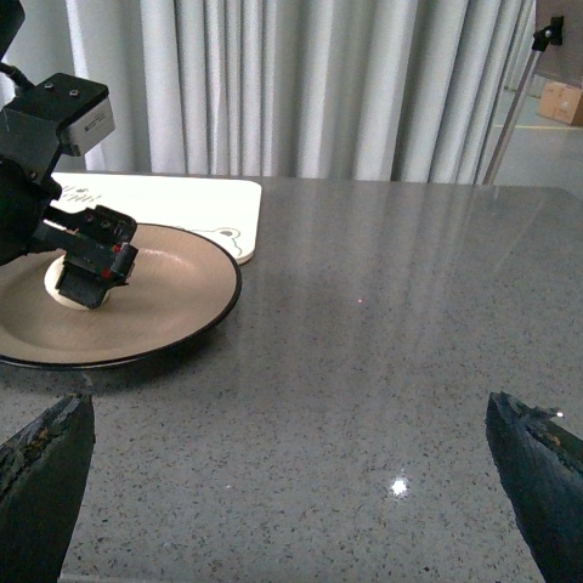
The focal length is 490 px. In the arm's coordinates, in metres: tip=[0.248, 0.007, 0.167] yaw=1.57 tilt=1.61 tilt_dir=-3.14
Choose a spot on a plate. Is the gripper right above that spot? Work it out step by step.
Plate: at (182, 290)
Where the gripper would land: below the image
Gap right in the image ≈ -0.062 m
Gap up in the image ≈ 0.294 m
Image right, in the arm's axes = (cos(yaw), sin(yaw)) = (cos(1.57), sin(1.57)) = (0.001, 1.000)
Image up, in the arm's axes = (-sin(yaw), cos(yaw)) = (-1.000, 0.001)
Move = gap right × image right + gap up × image up = -0.062 × (0.001, 1.000) + 0.294 × (-1.000, 0.001) = (-0.294, -0.062) m
Target = tip + move = (0.248, 0.007) + (-0.294, -0.062) = (-0.046, -0.055) m
Distance to move = √((-0.294)² + (-0.062)²) = 0.300 m
Lined up (within 0.02 m)? 0.300 ≥ 0.02, so no
